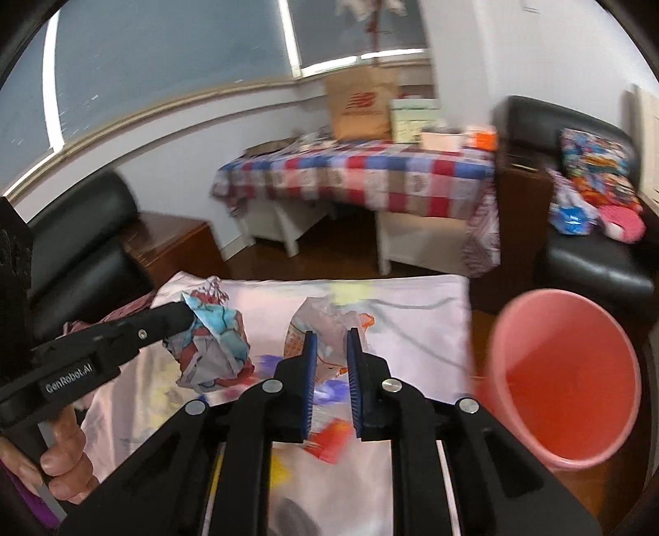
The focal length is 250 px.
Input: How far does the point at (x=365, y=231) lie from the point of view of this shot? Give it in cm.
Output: 144.7
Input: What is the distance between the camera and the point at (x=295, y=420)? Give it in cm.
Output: 6.8
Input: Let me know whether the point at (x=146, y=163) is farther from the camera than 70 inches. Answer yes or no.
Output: No.
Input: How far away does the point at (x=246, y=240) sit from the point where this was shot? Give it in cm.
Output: 154.3
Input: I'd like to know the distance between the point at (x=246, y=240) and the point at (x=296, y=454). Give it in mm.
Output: 1490
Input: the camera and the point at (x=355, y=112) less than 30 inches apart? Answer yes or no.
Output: No.
